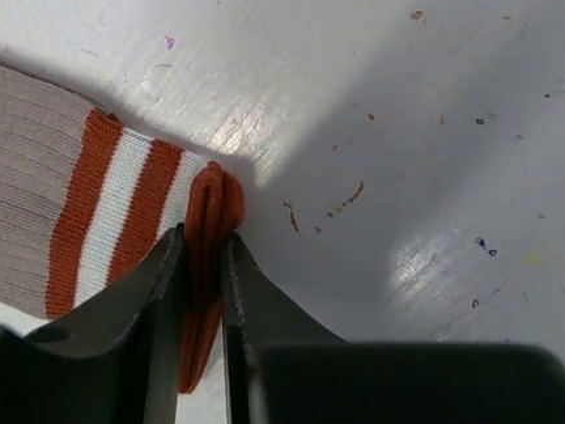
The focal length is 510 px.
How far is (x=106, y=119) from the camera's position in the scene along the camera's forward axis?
0.481ft

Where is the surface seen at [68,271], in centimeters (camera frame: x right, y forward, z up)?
(-7.0, 16.3, -2.0)

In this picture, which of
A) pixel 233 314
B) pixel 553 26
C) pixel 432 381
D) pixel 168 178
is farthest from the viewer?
pixel 168 178

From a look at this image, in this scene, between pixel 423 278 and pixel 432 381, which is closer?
pixel 432 381

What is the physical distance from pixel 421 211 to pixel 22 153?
0.405 feet

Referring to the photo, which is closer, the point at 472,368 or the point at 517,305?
the point at 472,368

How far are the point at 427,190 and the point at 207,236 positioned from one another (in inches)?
2.37

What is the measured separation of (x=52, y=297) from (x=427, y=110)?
0.131 m

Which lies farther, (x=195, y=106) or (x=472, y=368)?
(x=195, y=106)

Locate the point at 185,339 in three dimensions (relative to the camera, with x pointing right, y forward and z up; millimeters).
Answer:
(-28, 148, -37)

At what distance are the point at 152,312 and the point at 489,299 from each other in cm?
9.8

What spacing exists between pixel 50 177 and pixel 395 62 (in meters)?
0.110

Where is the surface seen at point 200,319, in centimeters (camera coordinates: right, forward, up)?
(-2.4, 14.9, -3.1)

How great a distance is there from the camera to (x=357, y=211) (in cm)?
14.5

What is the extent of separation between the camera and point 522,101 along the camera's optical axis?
132mm

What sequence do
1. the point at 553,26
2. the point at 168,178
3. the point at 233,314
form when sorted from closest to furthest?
the point at 233,314, the point at 553,26, the point at 168,178

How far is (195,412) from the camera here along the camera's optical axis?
16.8 centimetres

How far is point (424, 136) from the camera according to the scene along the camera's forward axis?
5.42 inches

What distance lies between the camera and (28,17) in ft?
0.479

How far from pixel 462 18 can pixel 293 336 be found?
9.5cm

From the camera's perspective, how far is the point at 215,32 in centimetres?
13.9

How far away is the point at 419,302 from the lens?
0.487 ft

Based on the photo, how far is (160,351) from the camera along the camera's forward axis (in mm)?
90
